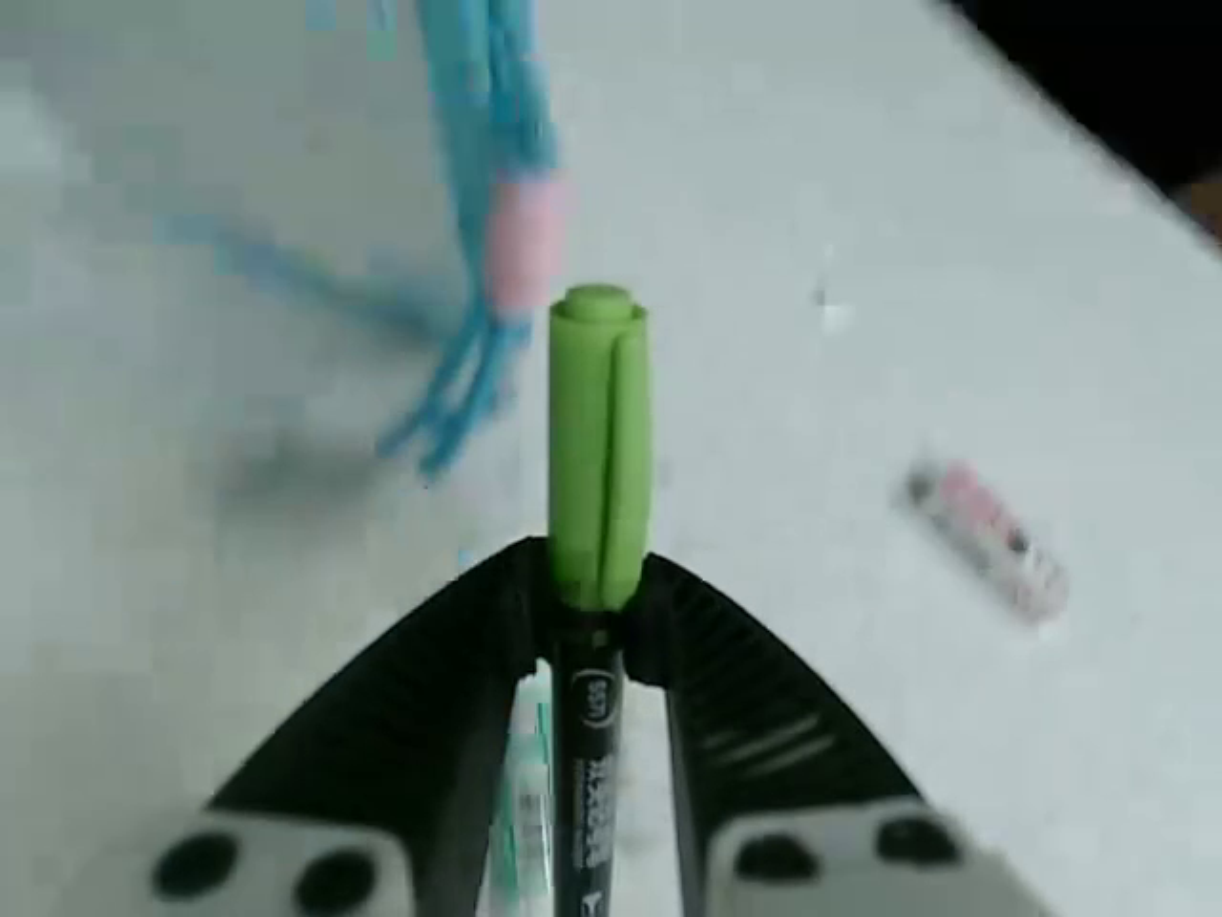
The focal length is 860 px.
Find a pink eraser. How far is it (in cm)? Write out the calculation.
Position in the image: (984, 541)
Edges: (917, 464), (1063, 610)
Span in the image = √((1063 - 917)² + (610 - 464)²) = 206 px
True span ≈ 7.3 cm
Distance = focal length × true span / span in the image = 860 × 7.3 / 206 = 30.5 cm
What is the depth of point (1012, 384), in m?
0.338
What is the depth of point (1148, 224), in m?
0.388
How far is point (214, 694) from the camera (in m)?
0.237
